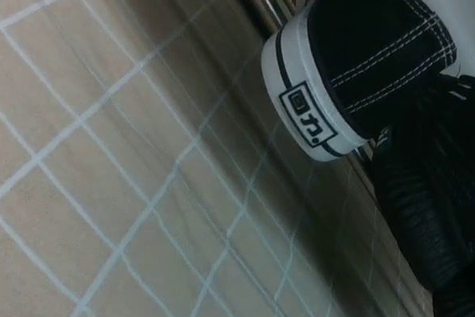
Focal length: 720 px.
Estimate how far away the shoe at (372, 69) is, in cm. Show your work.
Physical size ≈ 6.9 cm
Edge pixels: (307, 6), (410, 106)
Size in the image = √((410 - 307)² + (106 - 6)²) = 144 px
Distance from the camera = focal length × physical size / size in the image = 720 × 6.9 / 144 = 34.5 cm
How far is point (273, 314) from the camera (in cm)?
40.5
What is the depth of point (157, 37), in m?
0.421
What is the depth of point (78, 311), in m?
0.266
